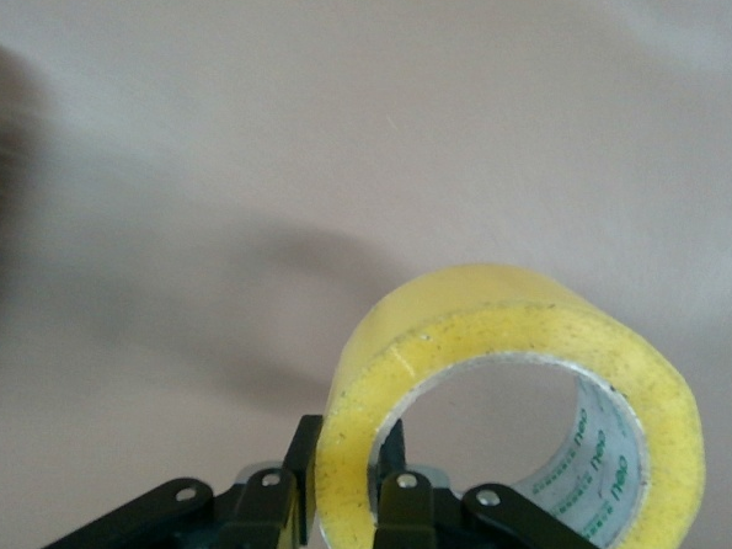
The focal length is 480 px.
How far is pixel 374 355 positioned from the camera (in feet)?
0.41

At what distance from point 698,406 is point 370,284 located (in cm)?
25.8

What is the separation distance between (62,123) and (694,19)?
39.5cm

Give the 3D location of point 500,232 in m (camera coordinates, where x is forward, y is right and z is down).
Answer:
(0.309, 0.087, -0.028)

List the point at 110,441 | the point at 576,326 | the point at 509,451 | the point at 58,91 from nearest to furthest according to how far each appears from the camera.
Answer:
the point at 576,326 < the point at 58,91 < the point at 110,441 < the point at 509,451

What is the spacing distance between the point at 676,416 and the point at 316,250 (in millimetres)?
217

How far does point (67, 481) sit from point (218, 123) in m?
0.25

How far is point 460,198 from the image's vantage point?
0.998 feet

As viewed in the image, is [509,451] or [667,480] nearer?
[667,480]

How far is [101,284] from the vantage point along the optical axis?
29.3 centimetres

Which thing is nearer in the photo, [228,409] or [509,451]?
[228,409]

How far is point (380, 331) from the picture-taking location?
0.14m

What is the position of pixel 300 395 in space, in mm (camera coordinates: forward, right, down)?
(312, -42, 79)

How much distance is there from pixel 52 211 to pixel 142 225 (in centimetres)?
5.1

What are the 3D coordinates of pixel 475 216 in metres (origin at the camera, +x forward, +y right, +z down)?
(0.306, 0.071, -0.038)

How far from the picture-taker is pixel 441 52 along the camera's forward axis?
29.2 centimetres

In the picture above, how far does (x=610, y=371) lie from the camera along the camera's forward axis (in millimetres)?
121

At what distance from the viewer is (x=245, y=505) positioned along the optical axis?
0.11 meters

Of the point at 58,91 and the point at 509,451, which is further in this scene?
the point at 509,451

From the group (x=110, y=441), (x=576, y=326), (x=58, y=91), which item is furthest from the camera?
(x=110, y=441)

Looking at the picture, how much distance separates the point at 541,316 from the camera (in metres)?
0.12

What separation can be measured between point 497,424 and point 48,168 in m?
0.33

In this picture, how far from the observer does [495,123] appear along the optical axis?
30.0cm
